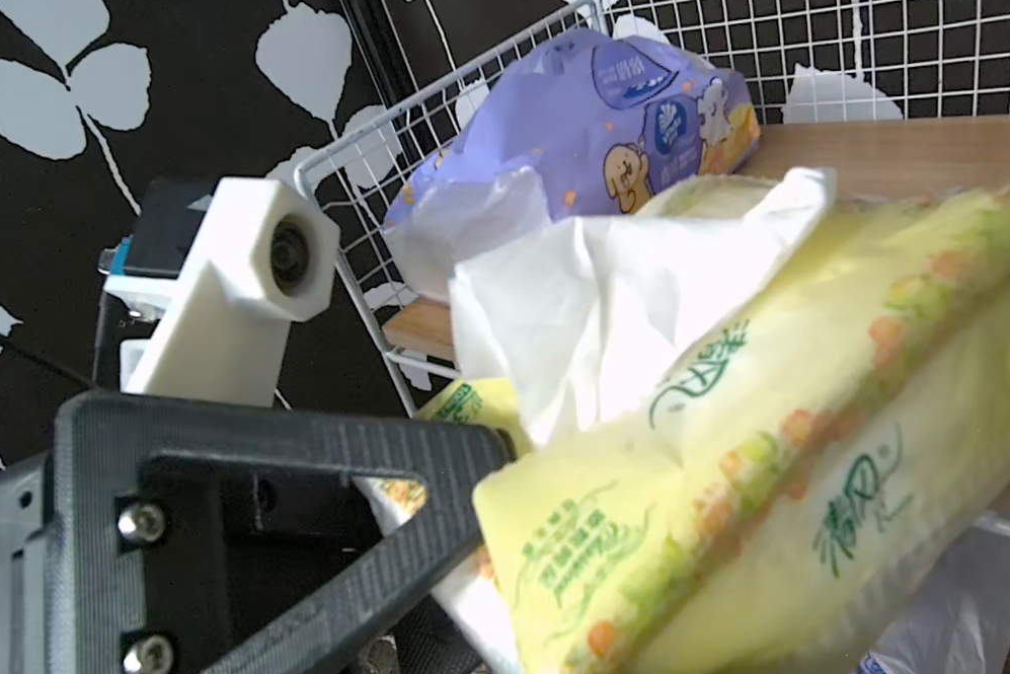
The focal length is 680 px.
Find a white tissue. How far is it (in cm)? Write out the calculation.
Pixel: (584, 307)
Edges: (460, 371), (815, 225)
Size in the image = sqrt((815 - 460)^2 + (371 - 225)^2) = 384 px
Real size: about 7.5 cm
Depth = focal length * real size / size in the image = 680 * 7.5 / 384 = 13.3 cm
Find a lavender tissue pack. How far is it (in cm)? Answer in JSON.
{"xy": [610, 118], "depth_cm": 23.3}
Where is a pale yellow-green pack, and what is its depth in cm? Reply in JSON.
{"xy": [711, 540], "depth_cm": 9.1}
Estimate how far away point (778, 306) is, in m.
0.116
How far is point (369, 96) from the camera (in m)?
0.752
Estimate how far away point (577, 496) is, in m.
0.097
